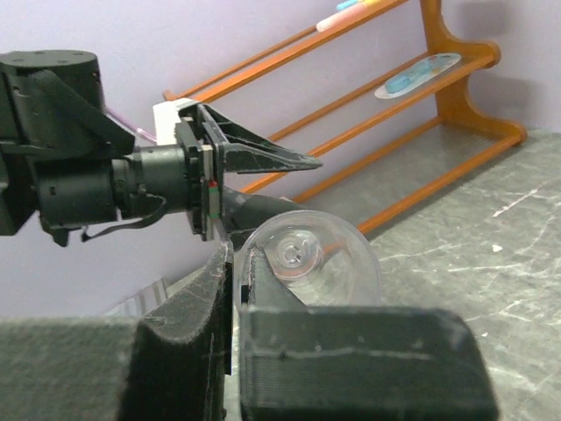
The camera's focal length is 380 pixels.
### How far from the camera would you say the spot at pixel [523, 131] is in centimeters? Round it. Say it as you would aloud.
Sixty-four centimetres

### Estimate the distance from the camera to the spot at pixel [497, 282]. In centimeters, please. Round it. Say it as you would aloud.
Forty-seven centimetres

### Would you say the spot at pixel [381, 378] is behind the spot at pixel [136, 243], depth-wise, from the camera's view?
No

